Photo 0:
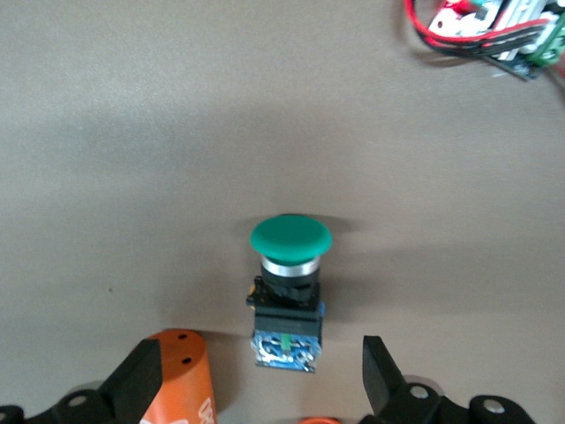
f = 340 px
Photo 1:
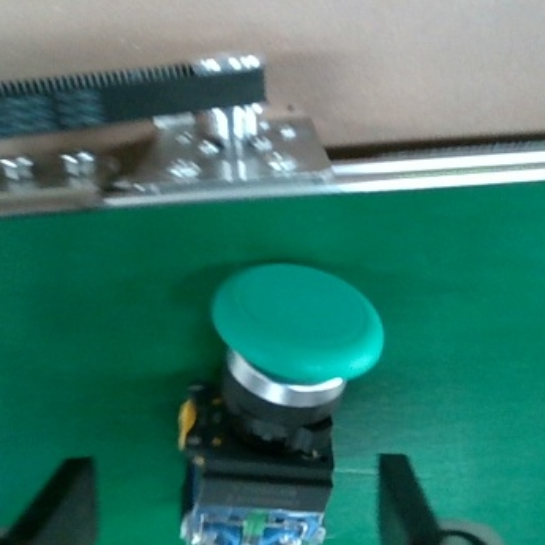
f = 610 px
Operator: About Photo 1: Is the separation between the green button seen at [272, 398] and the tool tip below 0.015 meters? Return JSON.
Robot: {"answer": false}
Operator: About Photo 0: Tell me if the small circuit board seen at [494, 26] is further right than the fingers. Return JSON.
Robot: {"answer": true}
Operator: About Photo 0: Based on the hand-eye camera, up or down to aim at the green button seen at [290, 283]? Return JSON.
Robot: {"answer": "up"}
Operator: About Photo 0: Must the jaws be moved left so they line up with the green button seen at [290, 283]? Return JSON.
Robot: {"answer": false}
